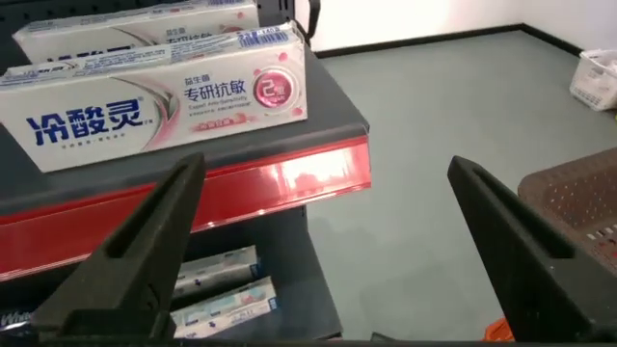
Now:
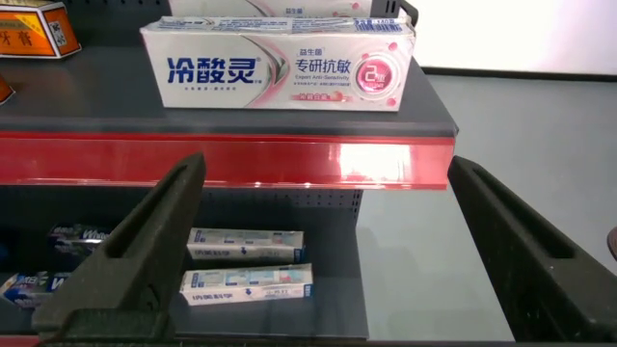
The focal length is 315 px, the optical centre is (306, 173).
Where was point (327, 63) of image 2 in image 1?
[218, 87]
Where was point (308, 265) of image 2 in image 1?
[268, 278]
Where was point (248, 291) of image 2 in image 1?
[212, 324]
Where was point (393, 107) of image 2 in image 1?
[301, 116]
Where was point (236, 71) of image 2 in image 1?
[119, 116]
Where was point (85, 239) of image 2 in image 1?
[5, 326]
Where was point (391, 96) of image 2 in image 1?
[296, 106]
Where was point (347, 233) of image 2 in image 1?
[299, 234]
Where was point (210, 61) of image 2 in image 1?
[83, 111]
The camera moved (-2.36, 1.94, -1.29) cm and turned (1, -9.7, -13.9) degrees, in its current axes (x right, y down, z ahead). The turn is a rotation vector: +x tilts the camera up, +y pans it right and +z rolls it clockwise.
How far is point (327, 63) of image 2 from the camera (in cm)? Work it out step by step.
Match in image 1: (218, 87)
Lens distortion: small
Without the rotation = (218, 87) rotated by (-1, 9.7, 13.9) degrees = (295, 83)
Disparity in x = 295 - 327 = -32 px
Pixels from centre = 295 - 306 = -11 px
Depth = (focal length * move right - pixels from centre * move ahead) / disparity = (315 * (-2.36) - (-11) * (-1.29)) / (-32) = (-743.4 - 14.19) / (-32) = -757.59 / (-32) = 23.7 cm
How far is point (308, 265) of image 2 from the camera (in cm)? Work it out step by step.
Match in image 1: (268, 278)
Lens distortion: small
Without the rotation = (268, 278) rotated by (-1, 9.7, 13.9) degrees = (296, 277)
Disparity in x = 296 - 308 = -12 px
Pixels from centre = 296 - 306 = -10 px
Depth = (focal length * move right - pixels from centre * move ahead) / disparity = (315 * (-2.36) - (-10) * (-1.29)) / (-12) = (-743.4 - 12.9) / (-12) = -756.3 / (-12) = 63.0 cm
